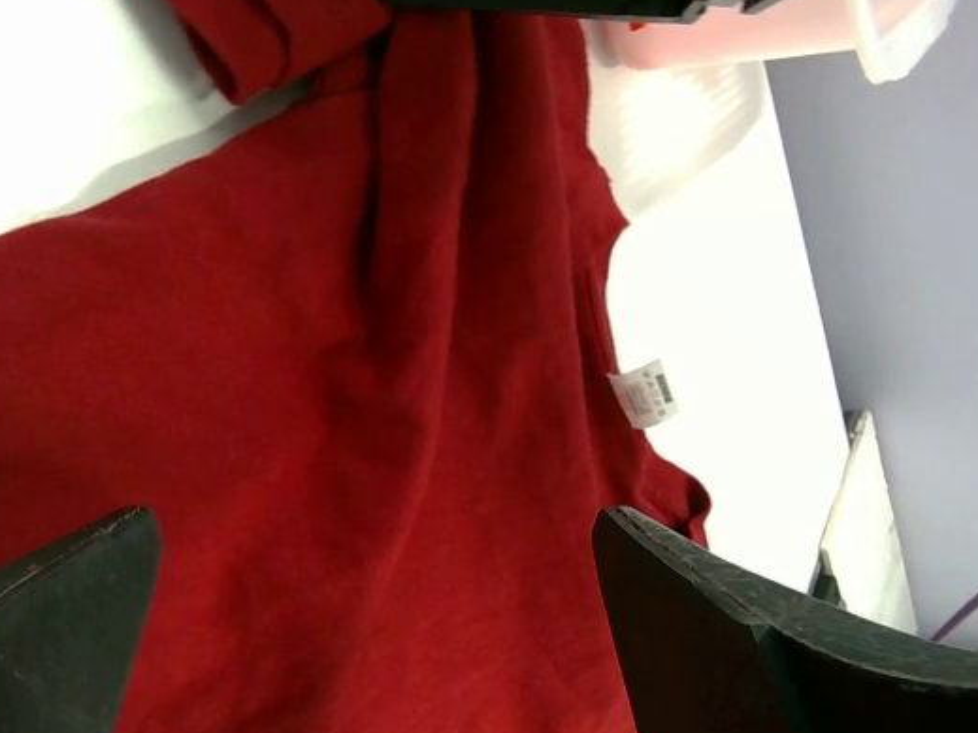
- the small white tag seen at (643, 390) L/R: right
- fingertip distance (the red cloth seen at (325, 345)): 6.2 cm
